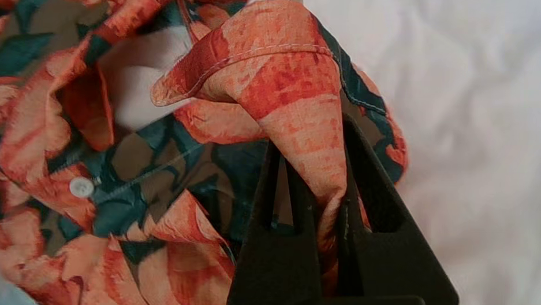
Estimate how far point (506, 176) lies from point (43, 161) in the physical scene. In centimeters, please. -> 27.5
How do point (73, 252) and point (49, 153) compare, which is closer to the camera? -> point (49, 153)
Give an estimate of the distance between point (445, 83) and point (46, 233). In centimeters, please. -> 31.9
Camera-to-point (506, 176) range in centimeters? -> 22.2
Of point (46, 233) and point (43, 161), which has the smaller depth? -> point (43, 161)
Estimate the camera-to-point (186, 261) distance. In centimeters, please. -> 26.5
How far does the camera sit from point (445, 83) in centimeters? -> 23.8
